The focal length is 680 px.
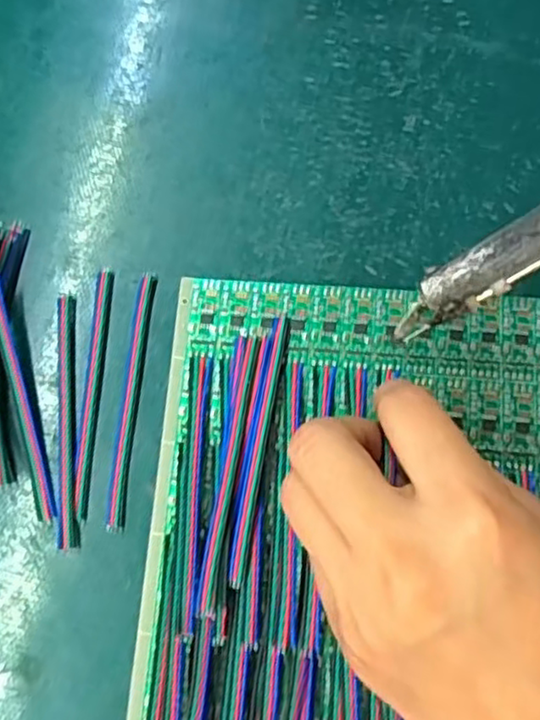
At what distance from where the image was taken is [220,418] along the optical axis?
0.852 ft

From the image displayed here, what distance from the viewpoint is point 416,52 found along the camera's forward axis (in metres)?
0.285

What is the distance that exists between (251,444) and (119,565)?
0.064 metres

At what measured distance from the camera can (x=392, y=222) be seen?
0.272 meters

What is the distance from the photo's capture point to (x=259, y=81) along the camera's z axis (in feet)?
0.937

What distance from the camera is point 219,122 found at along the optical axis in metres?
0.282

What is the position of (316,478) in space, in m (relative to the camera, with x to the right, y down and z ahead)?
(0.013, 0.034, 0.200)

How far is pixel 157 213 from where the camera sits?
0.907ft

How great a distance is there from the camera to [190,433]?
25.9cm

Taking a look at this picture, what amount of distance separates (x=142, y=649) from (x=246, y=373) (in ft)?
0.334

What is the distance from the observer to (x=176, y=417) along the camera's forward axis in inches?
10.27

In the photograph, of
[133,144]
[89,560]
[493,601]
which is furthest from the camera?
[133,144]

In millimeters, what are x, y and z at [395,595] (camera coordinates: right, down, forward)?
(31, 58, 178)

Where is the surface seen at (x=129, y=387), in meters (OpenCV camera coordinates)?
(-0.055, 0.010, 0.266)

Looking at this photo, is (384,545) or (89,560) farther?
(89,560)

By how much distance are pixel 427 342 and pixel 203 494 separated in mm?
101

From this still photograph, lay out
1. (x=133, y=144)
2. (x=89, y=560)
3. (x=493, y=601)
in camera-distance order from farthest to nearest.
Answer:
(x=133, y=144)
(x=89, y=560)
(x=493, y=601)

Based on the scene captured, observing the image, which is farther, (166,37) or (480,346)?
(166,37)

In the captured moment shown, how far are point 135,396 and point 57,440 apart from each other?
34 millimetres

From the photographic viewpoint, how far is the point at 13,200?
280mm

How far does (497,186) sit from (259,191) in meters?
0.098

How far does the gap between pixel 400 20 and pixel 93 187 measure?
155mm

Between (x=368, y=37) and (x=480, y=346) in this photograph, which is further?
(x=368, y=37)
